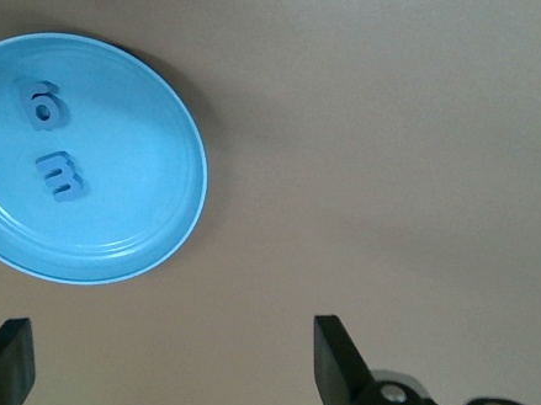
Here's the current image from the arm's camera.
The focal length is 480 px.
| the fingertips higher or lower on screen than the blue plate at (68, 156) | lower |
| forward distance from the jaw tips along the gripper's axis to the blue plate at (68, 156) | 19.0 cm |
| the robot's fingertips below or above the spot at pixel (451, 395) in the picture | above |
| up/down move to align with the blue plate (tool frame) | up by 3.3 cm |
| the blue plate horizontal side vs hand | left |
